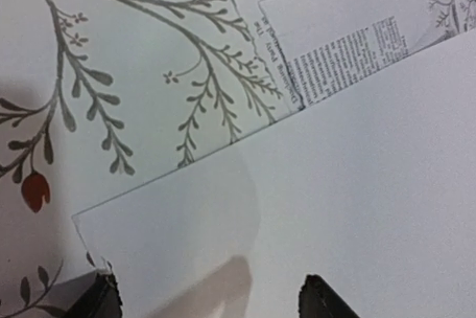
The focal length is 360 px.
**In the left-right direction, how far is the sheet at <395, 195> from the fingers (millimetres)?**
94 mm right

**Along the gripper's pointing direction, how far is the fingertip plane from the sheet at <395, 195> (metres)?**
0.066 m

